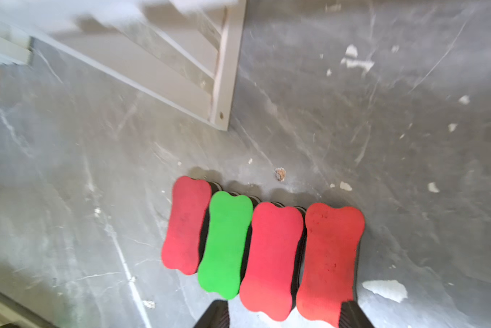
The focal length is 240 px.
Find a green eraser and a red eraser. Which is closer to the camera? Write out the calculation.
Green eraser: at (229, 208), depth ≈ 17.8 cm
Red eraser: at (333, 226), depth ≈ 15.0 cm
Compare the depths: 15.0 < 17.8
Closer: red eraser
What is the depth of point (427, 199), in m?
0.152
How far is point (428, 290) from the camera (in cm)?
14.7
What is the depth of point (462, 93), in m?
0.152
